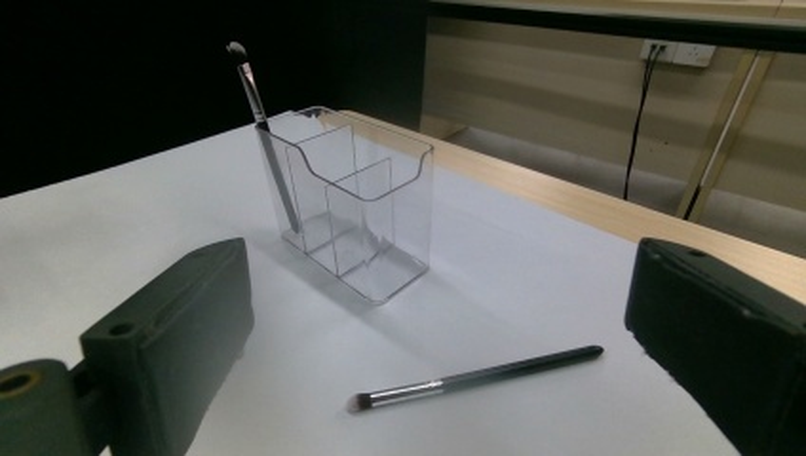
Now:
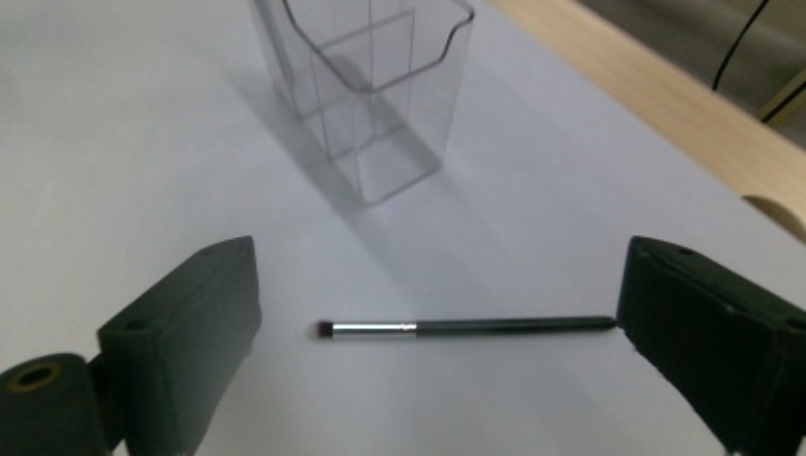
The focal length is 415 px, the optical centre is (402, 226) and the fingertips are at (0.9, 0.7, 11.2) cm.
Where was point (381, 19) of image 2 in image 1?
[365, 167]
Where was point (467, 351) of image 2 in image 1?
[490, 395]
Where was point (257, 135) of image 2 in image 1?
[274, 272]
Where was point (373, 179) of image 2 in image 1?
[377, 285]
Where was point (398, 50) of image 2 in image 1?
[380, 181]
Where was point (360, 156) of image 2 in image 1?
[365, 269]
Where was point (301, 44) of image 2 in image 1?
[318, 183]
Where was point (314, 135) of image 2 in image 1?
[323, 264]
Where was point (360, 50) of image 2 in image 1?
[351, 186]
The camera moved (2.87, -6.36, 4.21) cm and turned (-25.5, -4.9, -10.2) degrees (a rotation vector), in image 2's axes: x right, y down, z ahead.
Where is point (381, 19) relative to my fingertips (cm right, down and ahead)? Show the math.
Match in image 1: (365, 167)
Lens distortion: small
Without the rotation = (365, 167) rotated by (25.5, 4.9, 10.2) degrees = (429, -52)
Parallax in y = -52 - 19 = -71 px
Pixels from centre = -52 - 226 = -278 px
Depth = (focal length · move down - pixels from centre · move ahead) / parallax = (415 · (-6.36) - (-278) · 4.21) / (-71) = (-2639.4 - (-1170.38)) / (-71) = -1469.02 / (-71) = 20.7 cm
Right of the camera = (x - centre x) · depth / focal length = (381 - 402) · 20.7 / 415 = -1.0 cm
Down from the camera = (y - centre y) · depth / focal length = (19 - 226) · 20.7 / 415 = -10.3 cm
From the fingertips = (right, down, depth) - fingertips = (-1.0, -10.3, 20.7) - (0.9, 0.7, 11.2) = (-1.9, -11.0, 9.5) cm
Between the fingers? no
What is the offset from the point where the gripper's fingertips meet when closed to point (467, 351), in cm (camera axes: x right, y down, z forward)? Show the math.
Match in image 1: (490, 395)
Lens distortion: small
Without the rotation = (490, 395) rotated by (25.5, 4.9, 10.2) degrees = (506, 219)
Parallax in y = 219 - 351 = -132 px
Pixels from centre = 219 - 226 = -7 px
Depth = (focal length · move down - pixels from centre · move ahead) / parallax = (415 · (-6.36) - (-7) · 4.21) / (-132) = (-2639.4 - (-29.47)) / (-132) = -2609.93 / (-132) = 19.8 cm
Right of the camera = (x - centre x) · depth / focal length = (467 - 402) · 19.8 / 415 = 3.1 cm
Down from the camera = (y - centre y) · depth / focal length = (351 - 226) · 19.8 / 415 = 6.0 cm
From the fingertips = (right, down, depth) - fingertips = (3.1, 6.0, 19.8) - (0.9, 0.7, 11.2) = (2.2, 5.3, 8.6) cm
Between the fingers? no
